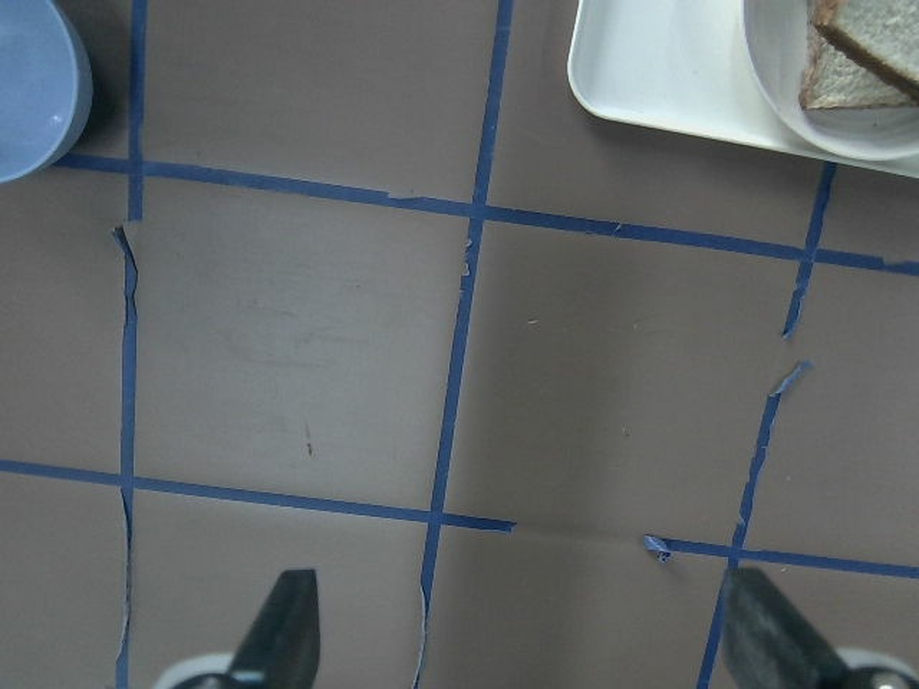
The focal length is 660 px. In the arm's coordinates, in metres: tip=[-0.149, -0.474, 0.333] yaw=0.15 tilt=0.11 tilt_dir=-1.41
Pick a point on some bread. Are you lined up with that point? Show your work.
Bread: pixel (876, 32)
Where the gripper would land: (479, 328)
Error right in the picture: about 0.243 m
Error up in the picture: about 0.191 m
Picture right, in the arm's axes = (cos(yaw), sin(yaw)) = (cos(0.15), sin(0.15)) = (0.989, 0.149)
Picture up, in the arm's axes = (-sin(yaw), cos(yaw)) = (-0.149, 0.989)
Move = error right * picture right + error up * picture up = 0.243 * (0.989, 0.149) + 0.191 * (-0.149, 0.989) = (0.212, 0.225) m
Target = tip + move = (-0.149, -0.474) + (0.212, 0.225) = (0.063, -0.249) m
Distance to move = sqrt(0.212^2 + 0.225^2) = 0.309 m
Lined up (within 0.02 m)? 0.309 >= 0.02, so no
